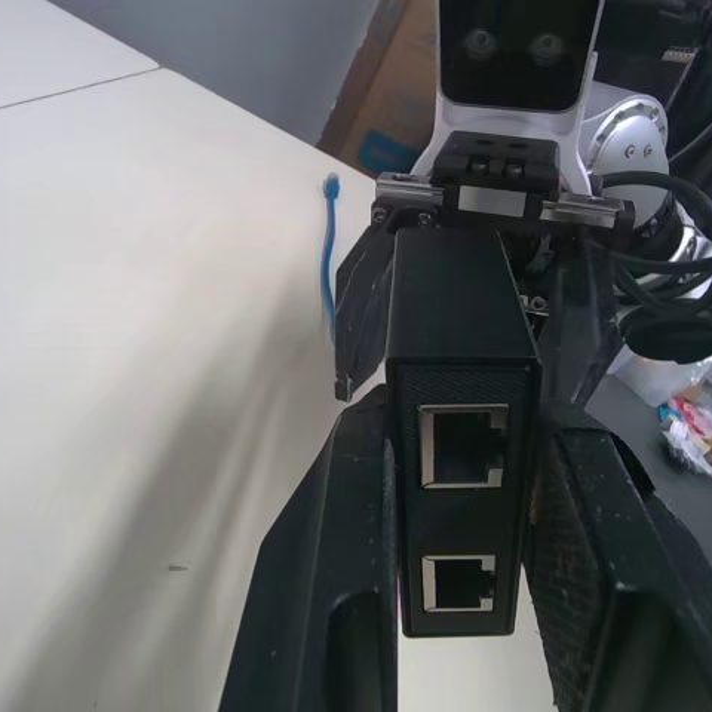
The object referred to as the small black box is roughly 0.074 m long.
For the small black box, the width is 0.019 m.
